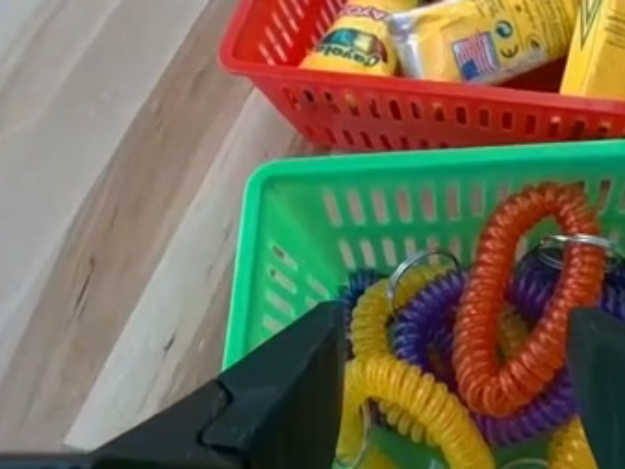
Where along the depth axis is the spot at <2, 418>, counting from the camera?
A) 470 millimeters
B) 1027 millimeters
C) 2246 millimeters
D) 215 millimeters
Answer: D
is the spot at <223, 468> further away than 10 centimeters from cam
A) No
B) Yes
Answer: A
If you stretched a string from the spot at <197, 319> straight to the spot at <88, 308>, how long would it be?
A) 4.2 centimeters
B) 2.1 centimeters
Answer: A
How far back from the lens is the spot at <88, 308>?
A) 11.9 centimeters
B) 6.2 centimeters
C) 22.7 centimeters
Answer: C
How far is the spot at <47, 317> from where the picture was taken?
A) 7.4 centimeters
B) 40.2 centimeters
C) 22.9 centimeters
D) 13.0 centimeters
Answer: C
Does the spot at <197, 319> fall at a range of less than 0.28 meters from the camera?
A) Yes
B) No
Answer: A
